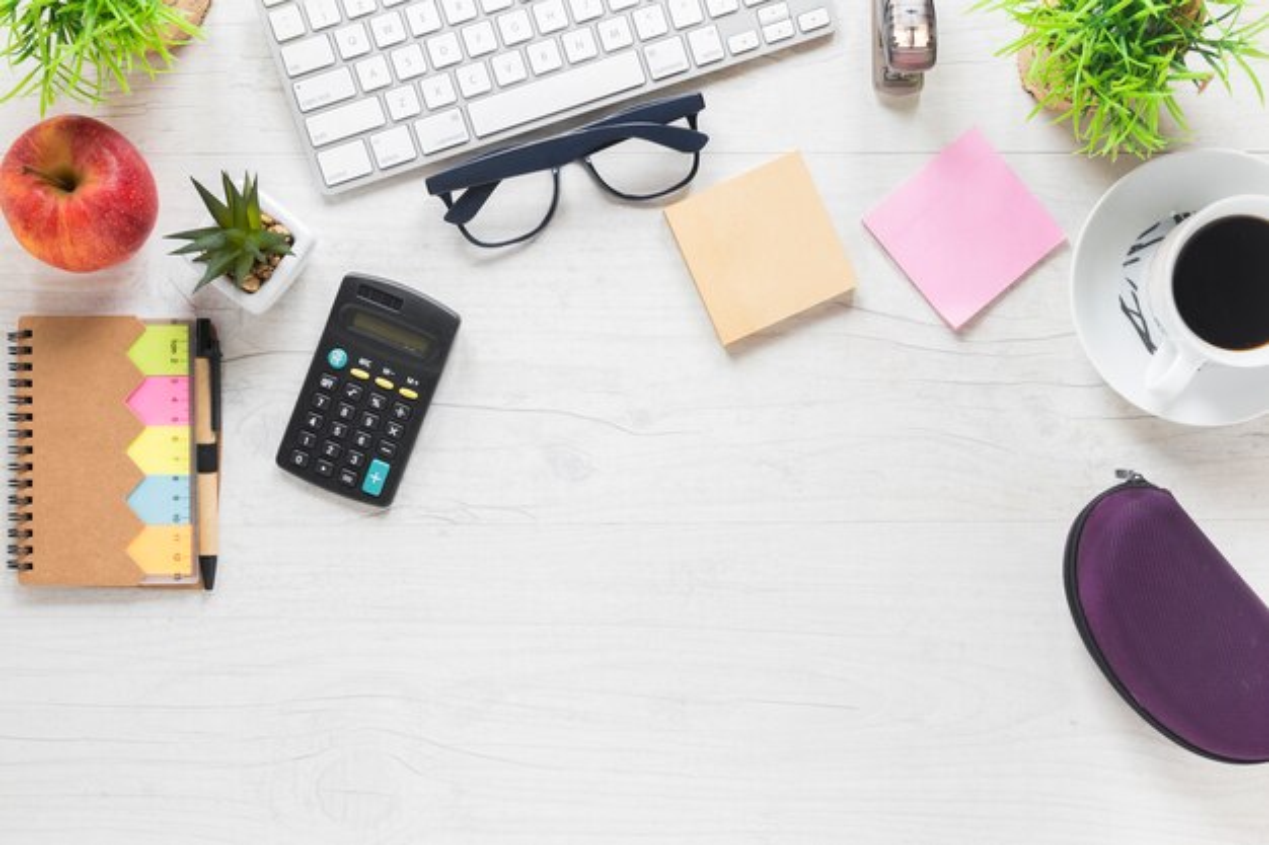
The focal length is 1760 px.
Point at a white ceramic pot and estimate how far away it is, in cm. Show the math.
Location: (282, 268)
Edge pixels: (240, 304), (299, 219)
Span in pixels = √((299 − 240)² + (304 − 219)²) = 103 px
Real span ≈ 5.2 cm
Depth = focal length × real span / span in pixels = 1760 × 5.2 / 103 = 88.9 cm
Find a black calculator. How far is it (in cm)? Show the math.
Location: (367, 390)
Edge pixels: (331, 491), (406, 288)
Span in pixels = √((406 − 331)² + (491 − 288)²) = 216 px
Real span ≈ 11.1 cm
Depth = focal length × real span / span in pixels = 1760 × 11.1 / 216 = 90.4 cm
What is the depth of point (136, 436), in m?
0.900
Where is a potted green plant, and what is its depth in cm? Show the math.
Location: (246, 246)
Edge pixels: (191, 179), (286, 288)
Span in pixels = √((286 − 191)² + (288 − 179)²) = 145 px
Real span ≈ 7.2 cm
Depth = focal length × real span / span in pixels = 1760 × 7.2 / 145 = 87.4 cm
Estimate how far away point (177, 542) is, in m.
0.902
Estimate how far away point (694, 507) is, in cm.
91.3
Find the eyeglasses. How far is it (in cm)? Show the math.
Location: (536, 169)
Edge pixels: (446, 211), (706, 134)
Span in pixels = √((706 − 446)² + (211 − 134)²) = 271 px
Real span ≈ 14.0 cm
Depth = focal length × real span / span in pixels = 1760 × 14.0 / 271 = 90.9 cm
